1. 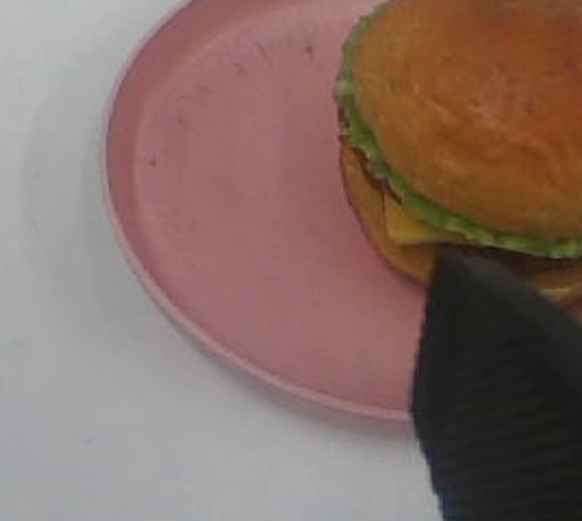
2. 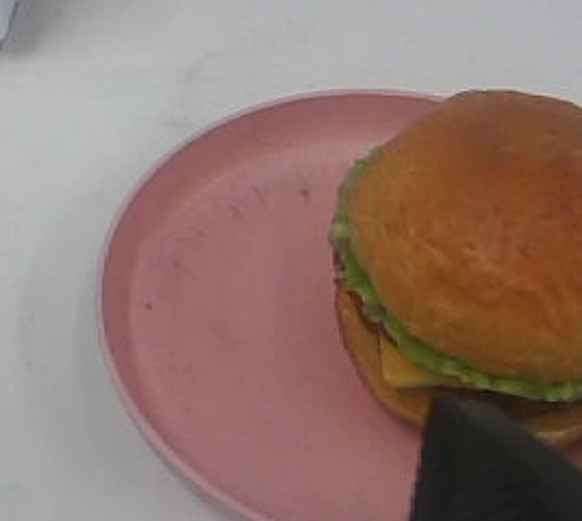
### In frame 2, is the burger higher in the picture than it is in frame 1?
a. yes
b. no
b. no

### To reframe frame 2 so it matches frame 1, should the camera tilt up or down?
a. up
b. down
b. down

